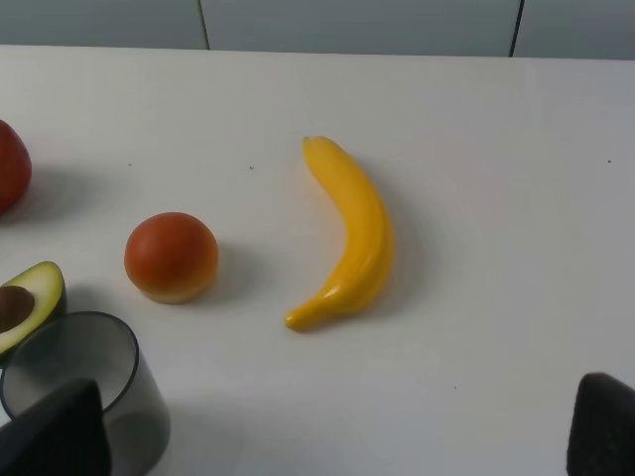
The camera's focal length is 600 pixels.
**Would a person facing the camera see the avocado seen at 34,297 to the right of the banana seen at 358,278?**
Yes

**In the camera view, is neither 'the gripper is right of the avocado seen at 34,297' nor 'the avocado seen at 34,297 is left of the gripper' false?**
Yes

